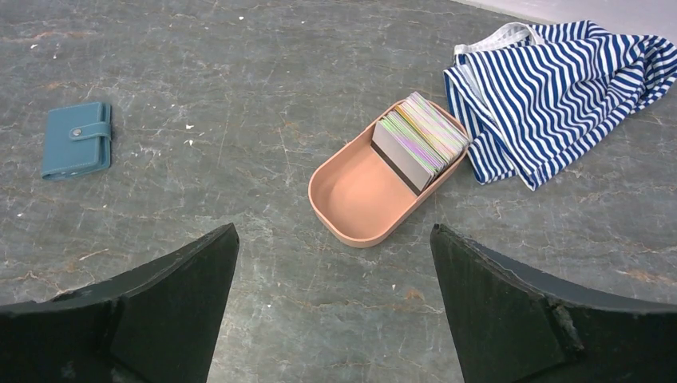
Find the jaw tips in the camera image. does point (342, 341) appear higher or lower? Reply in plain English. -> In the camera image, point (342, 341) appears lower than the jaw tips.
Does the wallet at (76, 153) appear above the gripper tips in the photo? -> Yes.
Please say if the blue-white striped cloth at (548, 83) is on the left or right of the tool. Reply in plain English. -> To grasp the blue-white striped cloth at (548, 83), the jaws have to slide right.
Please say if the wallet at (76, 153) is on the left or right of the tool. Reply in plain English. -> To grasp the wallet at (76, 153), the jaws have to slide left.
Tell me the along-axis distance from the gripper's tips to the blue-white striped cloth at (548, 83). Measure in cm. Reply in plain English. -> In the pointing direction, the distance still to close between the jaws and the blue-white striped cloth at (548, 83) is 27.3 cm.
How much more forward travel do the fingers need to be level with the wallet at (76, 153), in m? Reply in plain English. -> The approach-axis offset between the TCP and the wallet at (76, 153) is 0.228 m.
